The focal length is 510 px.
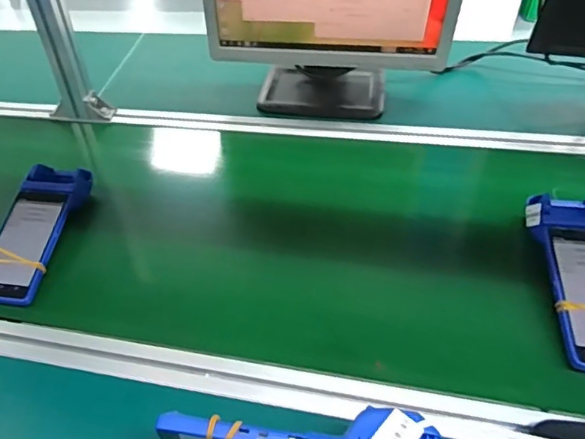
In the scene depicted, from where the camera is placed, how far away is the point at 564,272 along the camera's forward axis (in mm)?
590

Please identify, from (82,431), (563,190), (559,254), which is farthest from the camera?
(563,190)

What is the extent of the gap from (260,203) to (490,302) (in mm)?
483

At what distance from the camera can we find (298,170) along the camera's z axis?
0.97m

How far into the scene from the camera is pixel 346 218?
3.258 ft

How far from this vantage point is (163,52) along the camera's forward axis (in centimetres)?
101.9

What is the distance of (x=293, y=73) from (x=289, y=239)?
312 millimetres

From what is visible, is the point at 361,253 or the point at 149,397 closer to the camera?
the point at 149,397

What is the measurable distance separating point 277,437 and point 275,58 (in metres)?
0.63

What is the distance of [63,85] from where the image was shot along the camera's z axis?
32.23 inches

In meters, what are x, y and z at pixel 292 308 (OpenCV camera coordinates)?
(-0.004, 0.125, 0.732)

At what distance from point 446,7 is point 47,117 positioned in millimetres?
676

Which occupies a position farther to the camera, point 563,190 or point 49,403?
point 563,190

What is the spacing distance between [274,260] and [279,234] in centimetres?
25.3

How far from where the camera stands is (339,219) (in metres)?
1.00

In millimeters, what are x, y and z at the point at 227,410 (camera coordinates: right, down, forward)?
(-71, 199, 533)

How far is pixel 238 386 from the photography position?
21.43 inches

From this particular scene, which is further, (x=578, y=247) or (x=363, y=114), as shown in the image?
(x=363, y=114)

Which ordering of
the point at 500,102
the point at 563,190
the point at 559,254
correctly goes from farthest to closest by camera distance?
the point at 500,102, the point at 563,190, the point at 559,254

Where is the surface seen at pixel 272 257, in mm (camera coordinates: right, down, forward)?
(-34, 56, 763)

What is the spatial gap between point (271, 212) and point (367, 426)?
615mm

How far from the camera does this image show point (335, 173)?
967mm

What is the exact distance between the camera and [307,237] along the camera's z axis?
1009 millimetres
